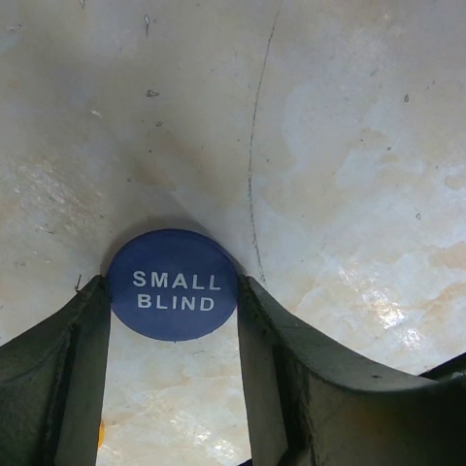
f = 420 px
Q: Straight-line distance, gripper fingertips to the round blue SMALL BLIND token, in millimetres? Tell me briefly.
A: About 10 millimetres straight-line.
